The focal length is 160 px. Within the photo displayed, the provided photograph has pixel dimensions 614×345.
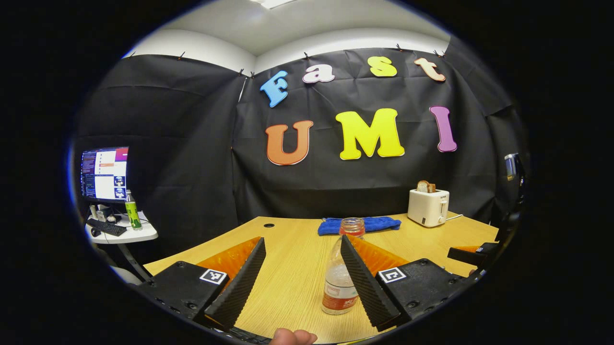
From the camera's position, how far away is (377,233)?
492 mm

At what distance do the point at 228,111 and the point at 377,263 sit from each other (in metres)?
1.191

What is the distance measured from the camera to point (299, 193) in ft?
2.566

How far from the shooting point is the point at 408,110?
632 mm

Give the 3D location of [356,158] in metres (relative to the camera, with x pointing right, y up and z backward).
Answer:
(0.240, 0.096, -0.705)

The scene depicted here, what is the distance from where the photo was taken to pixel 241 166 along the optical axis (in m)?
0.908

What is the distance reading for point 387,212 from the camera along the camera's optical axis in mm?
664

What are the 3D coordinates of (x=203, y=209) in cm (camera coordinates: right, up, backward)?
(-57.4, -21.0, -69.5)

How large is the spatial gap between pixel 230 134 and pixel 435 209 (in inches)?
47.47

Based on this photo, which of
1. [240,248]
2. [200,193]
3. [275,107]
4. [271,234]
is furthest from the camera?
[275,107]

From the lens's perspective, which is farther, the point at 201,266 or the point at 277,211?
the point at 277,211

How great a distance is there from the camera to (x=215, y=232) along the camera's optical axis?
72.0 centimetres

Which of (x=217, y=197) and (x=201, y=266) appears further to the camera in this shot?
(x=217, y=197)

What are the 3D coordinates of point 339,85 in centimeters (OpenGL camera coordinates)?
(20.3, 62.6, -76.0)

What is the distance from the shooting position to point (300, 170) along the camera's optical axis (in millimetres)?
789

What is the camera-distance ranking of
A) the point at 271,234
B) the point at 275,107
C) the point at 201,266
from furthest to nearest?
1. the point at 275,107
2. the point at 271,234
3. the point at 201,266

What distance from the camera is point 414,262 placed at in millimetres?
65

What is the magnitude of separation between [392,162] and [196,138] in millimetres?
1082

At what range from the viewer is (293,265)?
0.334 meters

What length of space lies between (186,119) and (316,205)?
96.7 cm

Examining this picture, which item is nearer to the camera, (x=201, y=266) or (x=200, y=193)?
(x=201, y=266)

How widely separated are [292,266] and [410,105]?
39.39 inches

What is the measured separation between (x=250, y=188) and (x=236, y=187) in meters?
0.088
